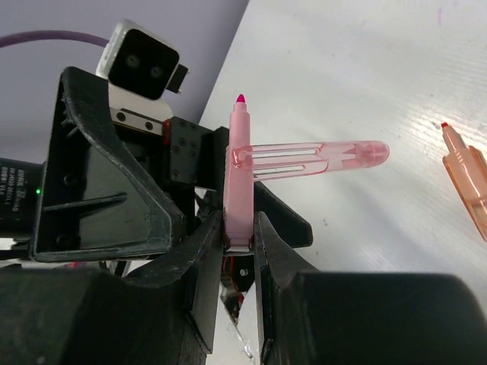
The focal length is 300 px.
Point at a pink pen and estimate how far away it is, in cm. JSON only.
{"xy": [239, 179], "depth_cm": 13.6}
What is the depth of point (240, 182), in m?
0.14
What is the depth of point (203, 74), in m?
0.65
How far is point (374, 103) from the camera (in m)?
0.34
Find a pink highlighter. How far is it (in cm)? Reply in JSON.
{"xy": [249, 163], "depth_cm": 13.8}
